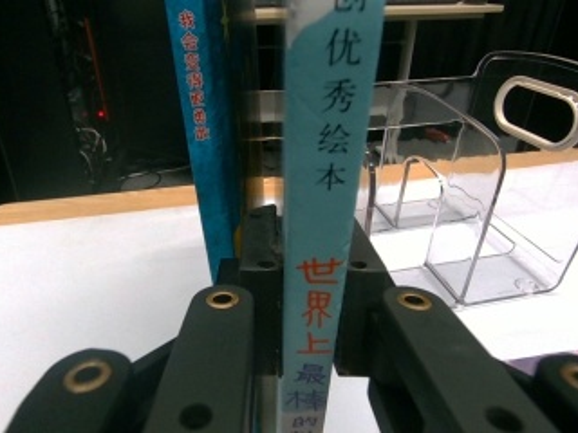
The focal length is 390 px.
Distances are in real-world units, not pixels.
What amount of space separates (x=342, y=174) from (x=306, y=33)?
0.072 ft

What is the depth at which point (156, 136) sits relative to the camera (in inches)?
68.88

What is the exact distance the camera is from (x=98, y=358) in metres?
0.058

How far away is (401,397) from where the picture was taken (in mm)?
74

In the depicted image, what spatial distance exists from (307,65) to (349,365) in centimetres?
6.3

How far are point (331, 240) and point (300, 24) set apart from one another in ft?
0.116

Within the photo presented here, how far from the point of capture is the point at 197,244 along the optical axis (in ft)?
1.543

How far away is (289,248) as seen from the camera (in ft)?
0.231

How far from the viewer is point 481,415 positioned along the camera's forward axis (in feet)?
0.171

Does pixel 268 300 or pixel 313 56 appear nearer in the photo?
pixel 313 56

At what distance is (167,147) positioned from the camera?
1.748 metres

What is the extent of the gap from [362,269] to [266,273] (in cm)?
2.0

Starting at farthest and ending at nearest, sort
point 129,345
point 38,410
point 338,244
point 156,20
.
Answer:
1. point 156,20
2. point 129,345
3. point 338,244
4. point 38,410

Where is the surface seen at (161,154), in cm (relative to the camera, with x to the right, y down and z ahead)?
(-58.8, -28.7, 176.0)

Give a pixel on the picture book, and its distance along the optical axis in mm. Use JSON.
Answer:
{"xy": [318, 298], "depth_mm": 76}

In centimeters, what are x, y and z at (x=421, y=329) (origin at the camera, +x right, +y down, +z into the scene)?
(2.3, 2.0, 7.0)

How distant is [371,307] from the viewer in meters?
0.082

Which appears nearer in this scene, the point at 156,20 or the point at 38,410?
the point at 38,410
